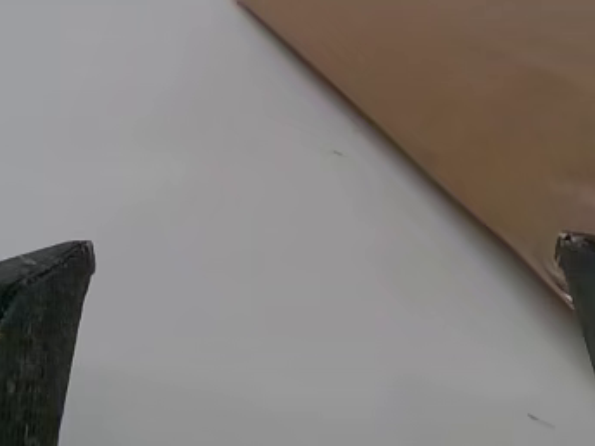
If you measured from the camera, how much farther would point 332,128 be than point 56,377?
16.6 centimetres
what depth is point 332,182 at
23.2 centimetres
What's the z-distance of point 353,151 from the camera?
24.8 centimetres
How far off is point 485,256 from whoever took this picture?
22.5 centimetres
Range to point 405,177?
24.5 centimetres
Give the depth of point 334,128 relative to the camera.
25.4 centimetres
